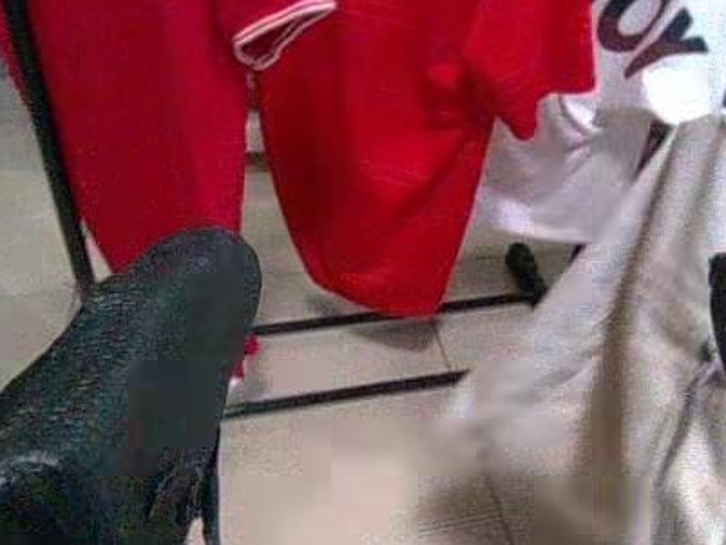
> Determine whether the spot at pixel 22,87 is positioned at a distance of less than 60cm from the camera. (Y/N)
N.
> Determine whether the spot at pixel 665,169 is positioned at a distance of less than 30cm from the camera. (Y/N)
N.
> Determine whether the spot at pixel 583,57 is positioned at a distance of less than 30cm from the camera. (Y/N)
N.
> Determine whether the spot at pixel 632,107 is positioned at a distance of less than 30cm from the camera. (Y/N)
N.
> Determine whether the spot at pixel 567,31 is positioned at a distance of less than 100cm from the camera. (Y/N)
Y.
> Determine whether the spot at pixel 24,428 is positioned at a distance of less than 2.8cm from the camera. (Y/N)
N.
